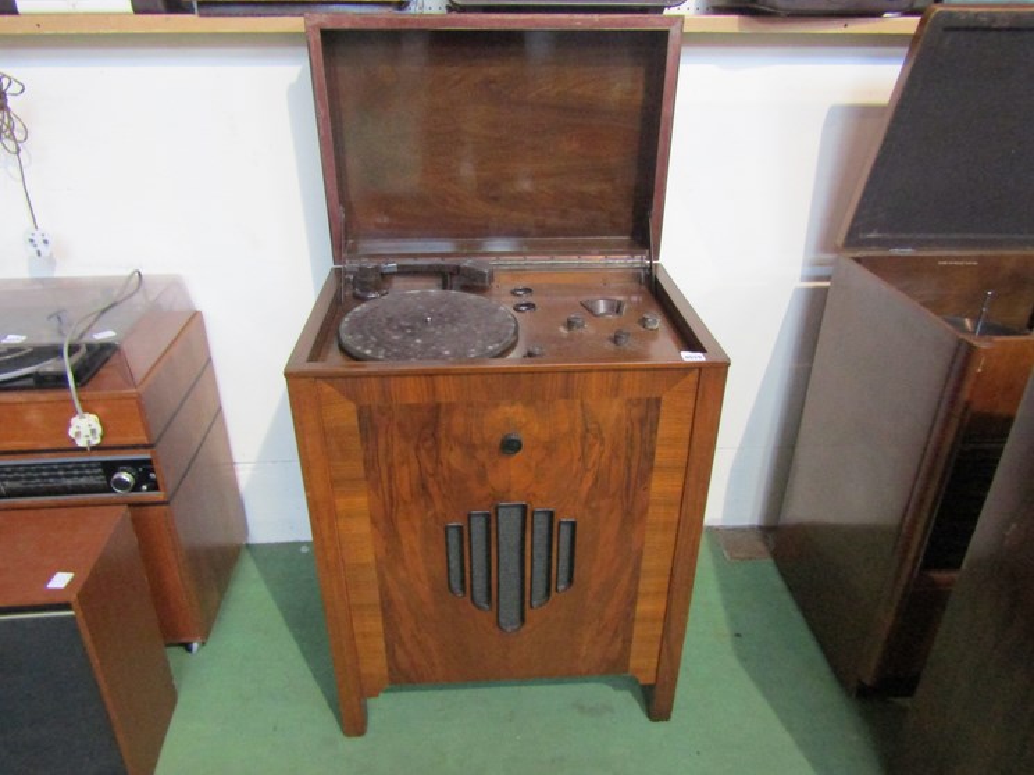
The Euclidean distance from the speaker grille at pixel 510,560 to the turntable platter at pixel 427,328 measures 0.38 m.
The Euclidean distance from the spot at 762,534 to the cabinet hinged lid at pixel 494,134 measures 1.11 m.
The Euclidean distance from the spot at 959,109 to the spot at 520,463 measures 0.93 m.
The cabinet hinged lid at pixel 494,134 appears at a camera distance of 1.55 m.
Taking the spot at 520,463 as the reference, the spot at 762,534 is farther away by 0.76 m.
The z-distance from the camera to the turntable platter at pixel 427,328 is 1.37 m.
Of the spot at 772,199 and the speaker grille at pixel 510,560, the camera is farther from the spot at 772,199.
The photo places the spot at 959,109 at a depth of 1.50 m.
